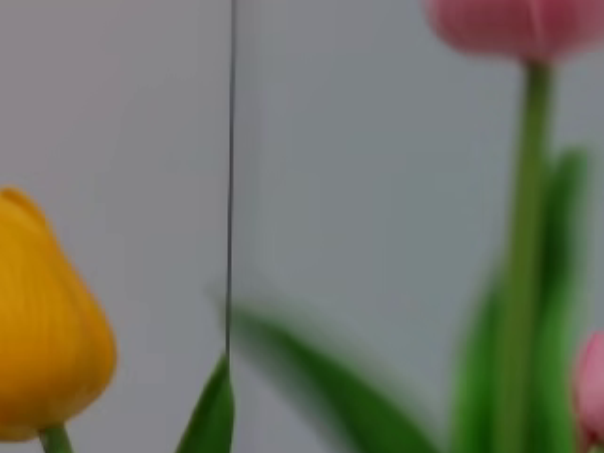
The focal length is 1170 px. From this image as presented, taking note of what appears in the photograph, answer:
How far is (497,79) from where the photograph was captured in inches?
25.80

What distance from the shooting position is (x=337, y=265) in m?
0.719

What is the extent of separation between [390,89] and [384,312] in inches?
5.24

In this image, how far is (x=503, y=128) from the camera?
0.651 metres

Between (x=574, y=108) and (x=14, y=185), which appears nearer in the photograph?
(x=574, y=108)

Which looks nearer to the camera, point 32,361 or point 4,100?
point 32,361

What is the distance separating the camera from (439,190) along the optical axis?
0.674 m

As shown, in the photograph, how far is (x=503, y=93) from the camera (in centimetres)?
65.2

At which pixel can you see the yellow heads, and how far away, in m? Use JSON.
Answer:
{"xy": [10, 309], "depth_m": 0.193}

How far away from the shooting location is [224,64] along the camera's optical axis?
79.8cm

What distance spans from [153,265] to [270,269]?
0.079 m

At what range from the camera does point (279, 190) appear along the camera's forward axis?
0.755m

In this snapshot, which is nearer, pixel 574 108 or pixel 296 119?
pixel 574 108

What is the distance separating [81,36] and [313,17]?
0.491 feet

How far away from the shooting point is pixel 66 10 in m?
0.747

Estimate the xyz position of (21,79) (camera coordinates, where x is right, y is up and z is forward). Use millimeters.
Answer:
(-177, 93, 731)

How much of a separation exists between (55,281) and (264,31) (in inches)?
23.18

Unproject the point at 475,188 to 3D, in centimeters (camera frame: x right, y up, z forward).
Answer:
(9.5, 2.1, 65.9)
